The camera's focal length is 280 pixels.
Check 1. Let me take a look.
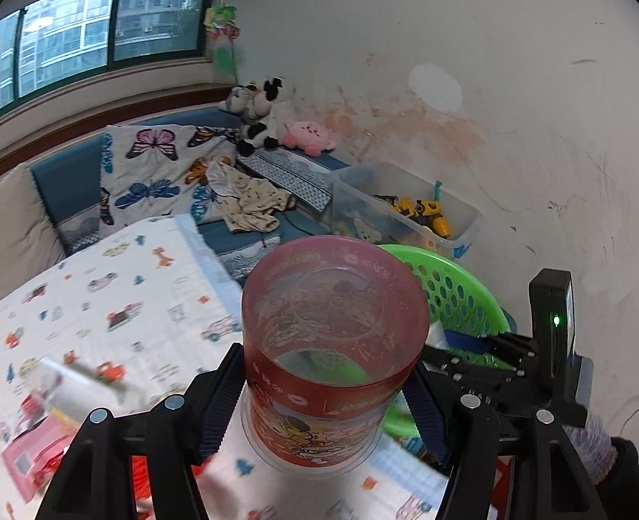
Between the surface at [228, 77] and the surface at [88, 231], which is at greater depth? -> surface at [228, 77]
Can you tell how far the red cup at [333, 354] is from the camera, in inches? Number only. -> 2.6
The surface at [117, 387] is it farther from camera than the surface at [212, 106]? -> Nope.
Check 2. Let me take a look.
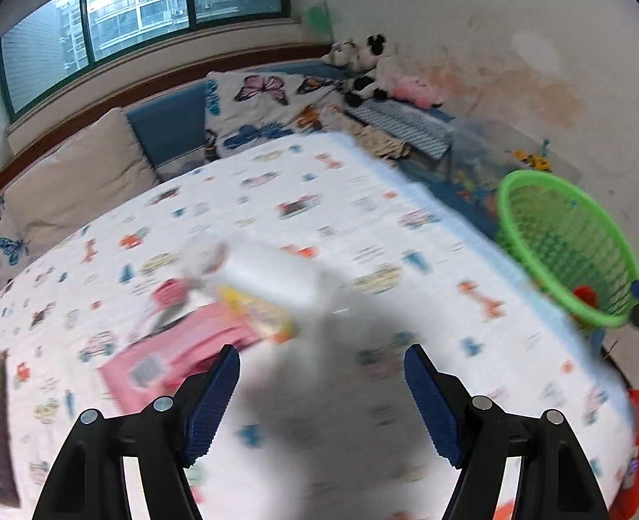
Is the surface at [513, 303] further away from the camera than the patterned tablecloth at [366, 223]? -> Nope.
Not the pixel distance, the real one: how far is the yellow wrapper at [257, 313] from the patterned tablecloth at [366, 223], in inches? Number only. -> 6.4
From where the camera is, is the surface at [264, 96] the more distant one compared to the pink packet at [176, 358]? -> Yep.
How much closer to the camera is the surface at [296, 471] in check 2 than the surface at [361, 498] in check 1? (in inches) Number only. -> 1.6
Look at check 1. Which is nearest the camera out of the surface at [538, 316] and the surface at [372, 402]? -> surface at [372, 402]
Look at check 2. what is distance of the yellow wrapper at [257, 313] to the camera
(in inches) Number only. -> 7.6
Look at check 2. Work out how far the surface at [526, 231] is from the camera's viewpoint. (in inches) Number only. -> 14.8
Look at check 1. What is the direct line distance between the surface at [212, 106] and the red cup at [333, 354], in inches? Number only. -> 55.8
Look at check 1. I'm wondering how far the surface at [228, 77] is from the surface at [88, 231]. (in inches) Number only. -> 46.3
